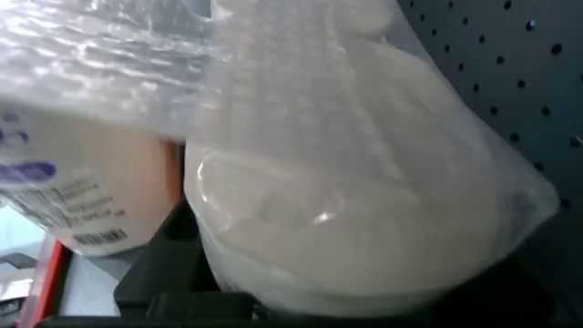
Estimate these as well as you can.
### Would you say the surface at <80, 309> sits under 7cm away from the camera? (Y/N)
N

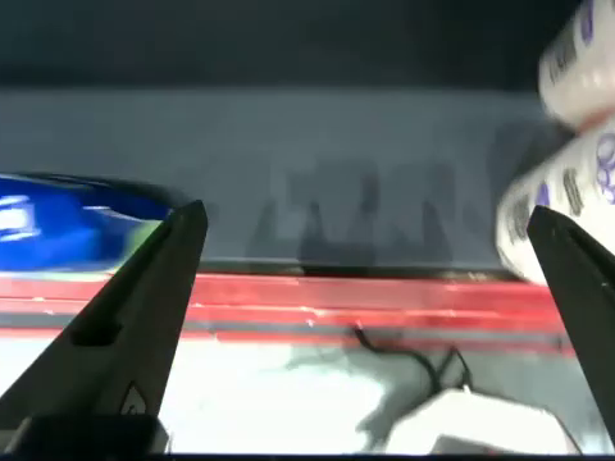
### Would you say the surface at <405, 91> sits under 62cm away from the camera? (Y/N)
Y

